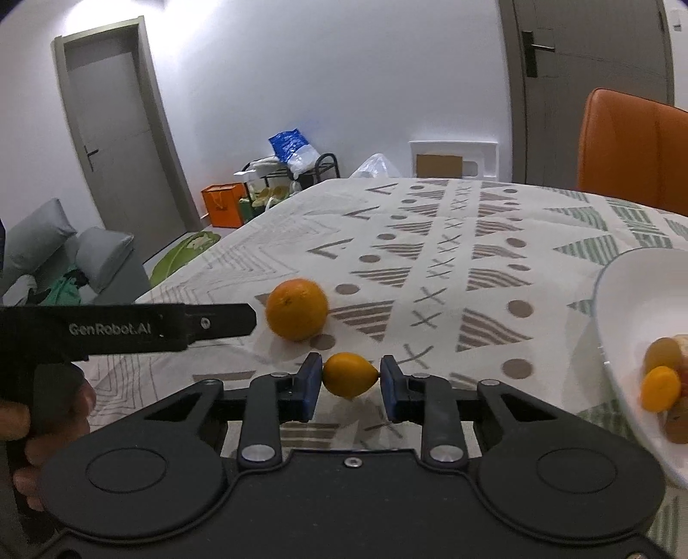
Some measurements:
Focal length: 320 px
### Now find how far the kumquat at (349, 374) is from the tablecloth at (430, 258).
approx. 0.17 m

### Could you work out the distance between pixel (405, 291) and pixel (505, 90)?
approx. 1.51 m

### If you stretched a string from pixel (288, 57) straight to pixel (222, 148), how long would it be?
approx. 0.96 m

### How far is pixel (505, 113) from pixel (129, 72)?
approx. 2.73 m

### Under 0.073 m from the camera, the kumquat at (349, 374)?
no

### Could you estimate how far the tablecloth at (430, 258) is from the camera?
approx. 0.27 m

